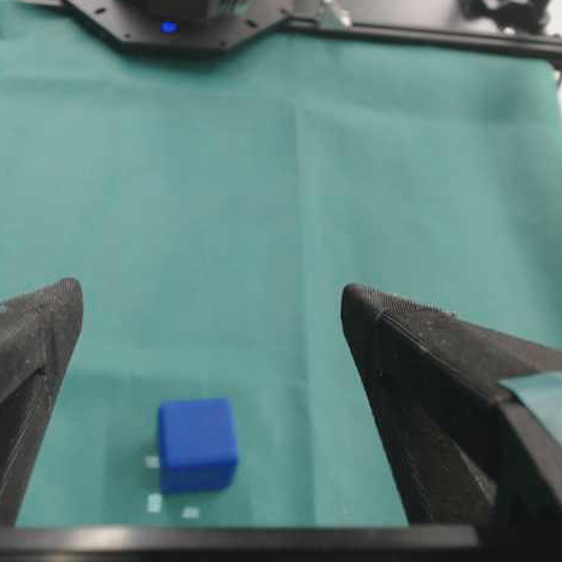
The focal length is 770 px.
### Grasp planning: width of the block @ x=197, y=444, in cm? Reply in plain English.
I'd estimate 4.0 cm.

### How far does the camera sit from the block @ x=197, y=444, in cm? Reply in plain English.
Looks like 39.4 cm.

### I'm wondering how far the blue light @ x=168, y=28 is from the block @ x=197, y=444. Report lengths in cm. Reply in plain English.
Approximately 37.3 cm.

